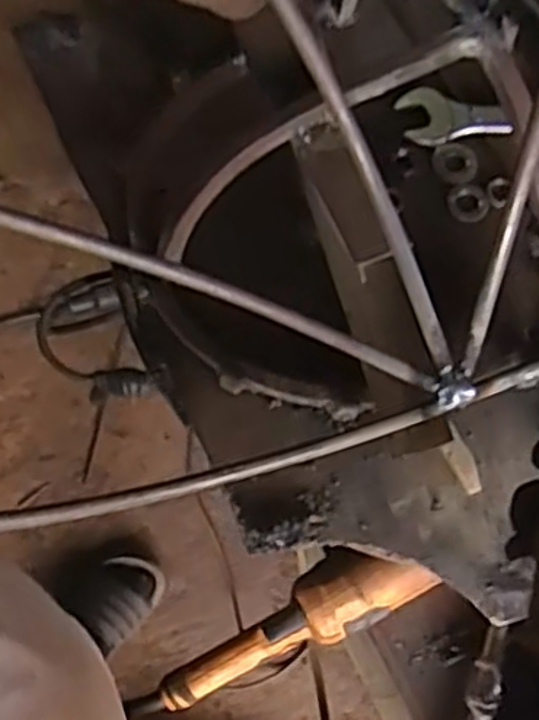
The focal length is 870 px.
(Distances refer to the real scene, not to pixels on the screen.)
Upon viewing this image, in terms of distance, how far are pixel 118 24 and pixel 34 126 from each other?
2.992ft

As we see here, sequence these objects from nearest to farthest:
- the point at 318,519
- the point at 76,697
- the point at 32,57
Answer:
the point at 76,697
the point at 318,519
the point at 32,57

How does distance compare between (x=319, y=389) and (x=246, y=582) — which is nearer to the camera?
(x=319, y=389)

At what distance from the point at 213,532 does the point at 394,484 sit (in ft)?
2.670

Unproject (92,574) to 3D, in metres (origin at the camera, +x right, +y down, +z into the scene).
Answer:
(-0.244, 0.299, 1.208)

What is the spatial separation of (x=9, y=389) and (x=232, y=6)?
124.3 cm

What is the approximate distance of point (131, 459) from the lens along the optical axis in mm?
1275

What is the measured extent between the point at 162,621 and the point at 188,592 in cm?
6.0

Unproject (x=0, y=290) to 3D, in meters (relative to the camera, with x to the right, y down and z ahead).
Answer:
(-0.421, -0.106, 1.418)

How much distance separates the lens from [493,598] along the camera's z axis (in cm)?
42.6

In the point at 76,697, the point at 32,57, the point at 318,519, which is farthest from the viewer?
the point at 32,57

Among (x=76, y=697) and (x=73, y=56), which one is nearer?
(x=76, y=697)

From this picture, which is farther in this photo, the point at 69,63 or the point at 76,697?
the point at 69,63

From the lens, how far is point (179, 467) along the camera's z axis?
1265mm

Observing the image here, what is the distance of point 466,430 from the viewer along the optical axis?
0.461m

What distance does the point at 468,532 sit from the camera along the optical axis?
439 mm

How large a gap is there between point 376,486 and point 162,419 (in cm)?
88.1

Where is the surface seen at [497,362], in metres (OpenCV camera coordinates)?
(0.120, 0.001, 0.452)

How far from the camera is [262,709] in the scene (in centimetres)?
116.9

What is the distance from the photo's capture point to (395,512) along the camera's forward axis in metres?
0.444

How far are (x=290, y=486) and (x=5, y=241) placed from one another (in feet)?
3.288

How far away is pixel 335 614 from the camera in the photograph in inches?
27.04

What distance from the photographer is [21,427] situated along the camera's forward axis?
1320 mm
